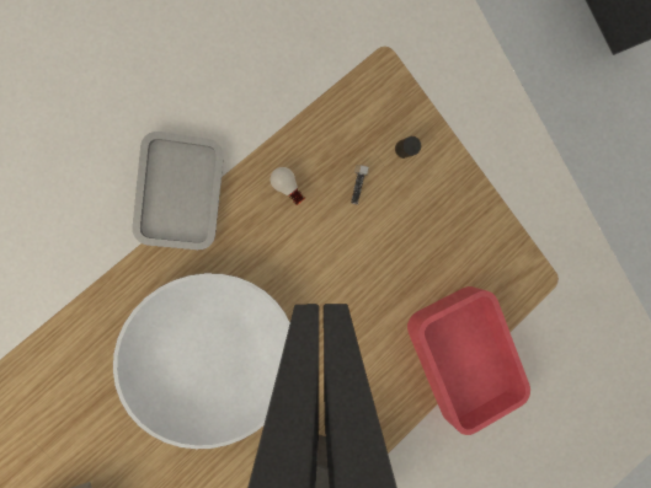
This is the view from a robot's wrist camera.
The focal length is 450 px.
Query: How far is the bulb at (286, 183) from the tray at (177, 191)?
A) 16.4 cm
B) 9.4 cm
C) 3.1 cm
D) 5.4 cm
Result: B)
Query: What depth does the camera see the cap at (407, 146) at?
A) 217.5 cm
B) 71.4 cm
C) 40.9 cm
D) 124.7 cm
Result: C)
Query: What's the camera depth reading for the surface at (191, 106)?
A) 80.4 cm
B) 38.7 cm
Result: B)
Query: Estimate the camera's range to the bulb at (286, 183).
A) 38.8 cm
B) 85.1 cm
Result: A)
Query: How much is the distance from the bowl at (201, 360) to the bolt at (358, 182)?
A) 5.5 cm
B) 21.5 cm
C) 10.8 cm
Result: B)
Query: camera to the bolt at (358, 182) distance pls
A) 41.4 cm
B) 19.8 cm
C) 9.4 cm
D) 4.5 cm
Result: A)
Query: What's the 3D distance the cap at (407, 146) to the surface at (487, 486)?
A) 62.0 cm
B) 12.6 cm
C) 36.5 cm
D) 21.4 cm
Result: C)
